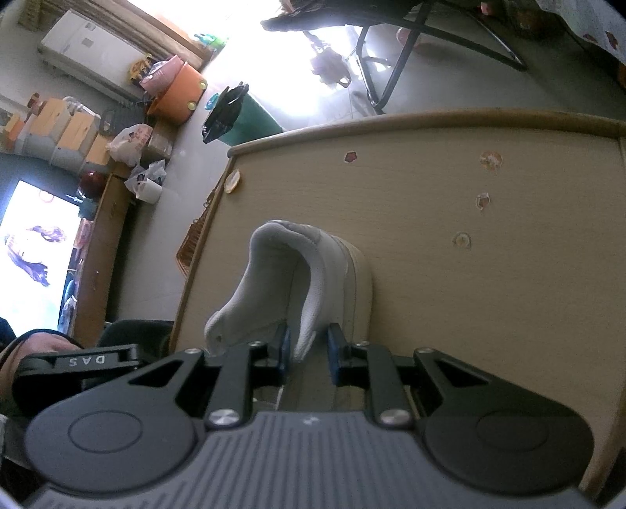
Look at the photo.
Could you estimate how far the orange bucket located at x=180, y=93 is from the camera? 1777 mm
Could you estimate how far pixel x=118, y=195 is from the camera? 1737 mm
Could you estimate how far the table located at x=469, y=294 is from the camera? 178 mm
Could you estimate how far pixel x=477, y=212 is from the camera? 188 mm
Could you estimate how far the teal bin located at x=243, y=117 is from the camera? 947 mm
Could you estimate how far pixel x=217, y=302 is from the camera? 328 mm
